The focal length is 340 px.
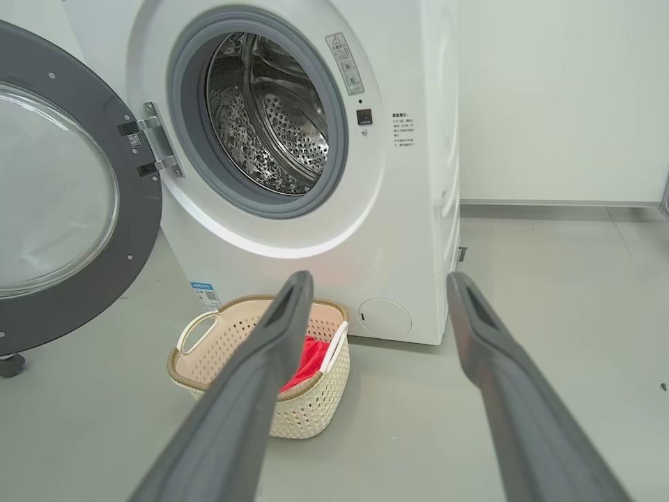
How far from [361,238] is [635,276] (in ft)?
2.363

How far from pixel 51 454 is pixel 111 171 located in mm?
560

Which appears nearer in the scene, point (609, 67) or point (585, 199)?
point (609, 67)

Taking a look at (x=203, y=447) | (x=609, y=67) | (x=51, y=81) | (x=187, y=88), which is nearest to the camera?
(x=203, y=447)

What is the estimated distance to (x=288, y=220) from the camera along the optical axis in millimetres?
659

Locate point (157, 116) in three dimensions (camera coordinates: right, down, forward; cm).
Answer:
(-31.6, -24.1, 64.9)

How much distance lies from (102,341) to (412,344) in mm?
846

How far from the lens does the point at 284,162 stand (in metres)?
0.729

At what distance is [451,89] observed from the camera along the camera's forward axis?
0.693 metres

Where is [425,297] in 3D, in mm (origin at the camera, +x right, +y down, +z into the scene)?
(165, 82, 611)

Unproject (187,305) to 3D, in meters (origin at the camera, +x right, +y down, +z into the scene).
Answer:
(-0.439, 0.161, 1.043)

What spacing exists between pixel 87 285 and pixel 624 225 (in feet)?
4.431

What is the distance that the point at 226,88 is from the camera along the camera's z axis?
68.9 centimetres

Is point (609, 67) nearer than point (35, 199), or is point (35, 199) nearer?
point (35, 199)

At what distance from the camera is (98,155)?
22.59 inches

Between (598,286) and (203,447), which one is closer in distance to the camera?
(203,447)

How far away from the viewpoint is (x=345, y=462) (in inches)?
20.88

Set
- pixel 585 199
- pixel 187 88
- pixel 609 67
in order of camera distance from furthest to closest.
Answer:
1. pixel 585 199
2. pixel 609 67
3. pixel 187 88

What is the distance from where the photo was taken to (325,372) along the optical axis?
51.7cm

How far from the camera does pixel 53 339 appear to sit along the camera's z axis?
555 mm

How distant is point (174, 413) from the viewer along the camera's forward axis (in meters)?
0.683

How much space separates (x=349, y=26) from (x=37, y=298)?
23.07 inches

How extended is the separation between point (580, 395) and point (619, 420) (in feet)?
0.215
